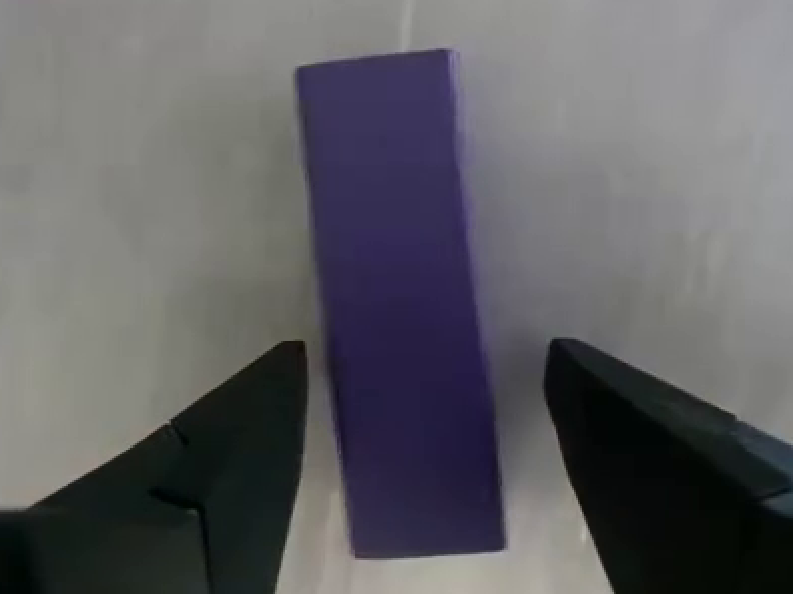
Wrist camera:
Operator: If I wanted my jaws lined up with the purple bar, how far would I slide sideways?
Robot: Left: 0.8 cm
Operator: According to the camera on the gripper, do we move up or down to point at the purple bar?
Robot: Up
